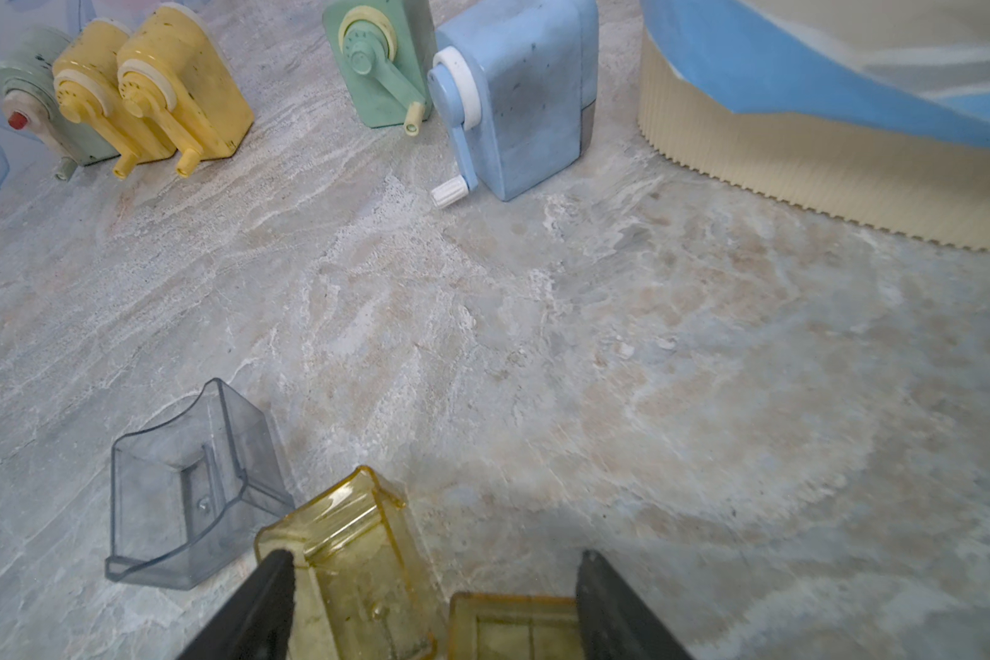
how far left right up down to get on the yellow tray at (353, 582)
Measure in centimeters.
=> Left 3.5 cm, then down 6.7 cm.
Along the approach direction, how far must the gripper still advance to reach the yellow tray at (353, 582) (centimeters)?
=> About 4.4 cm.
